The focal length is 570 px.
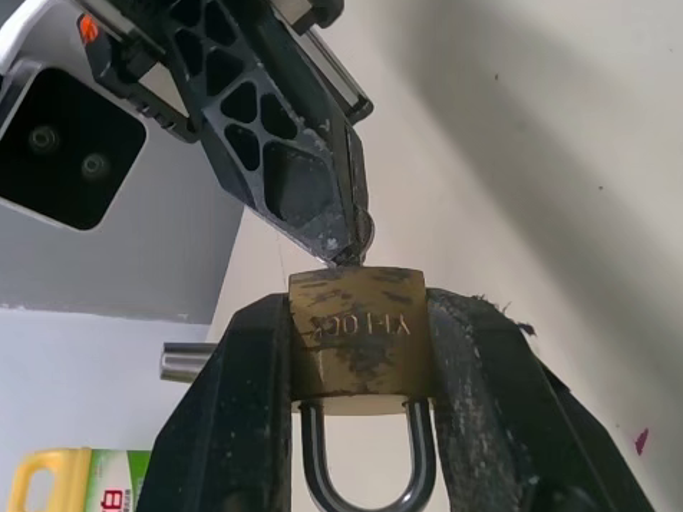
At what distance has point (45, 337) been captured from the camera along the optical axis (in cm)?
66.9

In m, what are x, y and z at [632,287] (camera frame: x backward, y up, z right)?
(-0.151, -0.008, 0.076)

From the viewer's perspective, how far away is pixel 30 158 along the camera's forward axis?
0.488 ft

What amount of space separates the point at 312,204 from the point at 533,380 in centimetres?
5.0

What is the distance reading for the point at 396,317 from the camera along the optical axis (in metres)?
0.09

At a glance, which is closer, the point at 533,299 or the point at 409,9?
the point at 533,299

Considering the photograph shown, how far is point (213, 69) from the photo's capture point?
10.9 centimetres

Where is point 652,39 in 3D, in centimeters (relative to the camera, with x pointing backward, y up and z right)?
(-15.5, 5.8, 8.3)

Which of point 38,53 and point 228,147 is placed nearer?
point 228,147

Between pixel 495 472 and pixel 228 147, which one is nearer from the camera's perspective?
pixel 495 472

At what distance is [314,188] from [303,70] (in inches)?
0.91

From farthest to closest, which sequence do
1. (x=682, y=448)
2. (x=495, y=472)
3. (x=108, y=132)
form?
1. (x=108, y=132)
2. (x=682, y=448)
3. (x=495, y=472)

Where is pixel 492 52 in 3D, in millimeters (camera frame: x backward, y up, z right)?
(-222, 79, 59)

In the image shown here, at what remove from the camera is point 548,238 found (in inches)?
7.15

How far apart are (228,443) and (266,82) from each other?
66mm

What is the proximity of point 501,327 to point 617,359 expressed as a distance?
0.302 feet

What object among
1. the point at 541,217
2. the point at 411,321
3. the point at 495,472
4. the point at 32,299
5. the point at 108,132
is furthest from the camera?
the point at 32,299

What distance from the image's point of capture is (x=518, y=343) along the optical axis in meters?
0.07

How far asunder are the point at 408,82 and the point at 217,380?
9.52 inches

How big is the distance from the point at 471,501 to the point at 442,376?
1.9 cm

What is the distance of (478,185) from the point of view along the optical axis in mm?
220

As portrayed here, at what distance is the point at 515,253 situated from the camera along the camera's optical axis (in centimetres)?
19.6

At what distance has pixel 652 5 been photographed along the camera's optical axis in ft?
0.51
